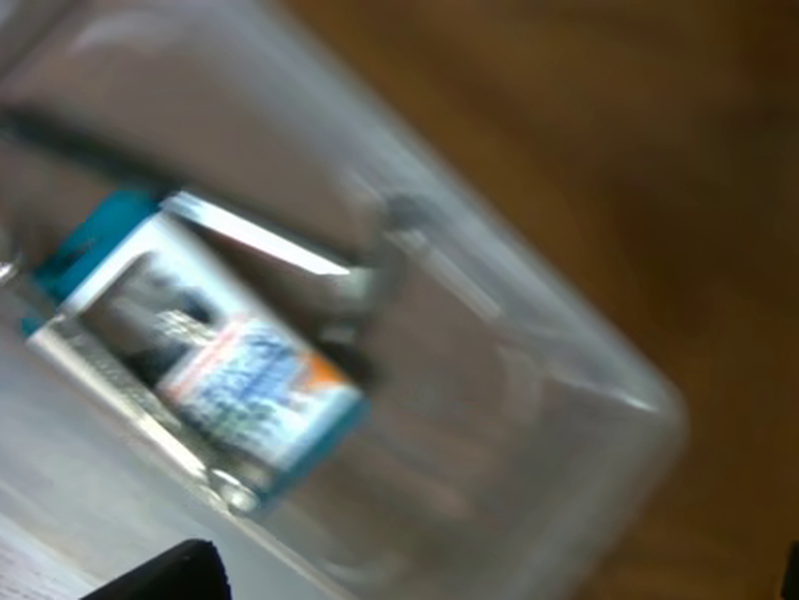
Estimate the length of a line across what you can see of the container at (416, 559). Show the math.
True size ~ 26.7 cm
Edge pixels: (45, 553), (366, 92)
Size in pixels = sqrt((366 - 45)**2 + (553 - 92)**2) = 562 px
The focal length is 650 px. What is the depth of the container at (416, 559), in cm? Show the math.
Distance from the camera = focal length * true size / size in pixels = 650 * 26.7 / 562 = 30.9 cm
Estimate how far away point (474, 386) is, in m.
0.33
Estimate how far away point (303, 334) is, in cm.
31.3
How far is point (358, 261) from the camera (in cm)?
31.5
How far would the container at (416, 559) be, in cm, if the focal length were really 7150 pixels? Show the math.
Distance from the camera = focal length * true size / size in pixels = 7150 * 26.7 / 562 = 339.7 cm
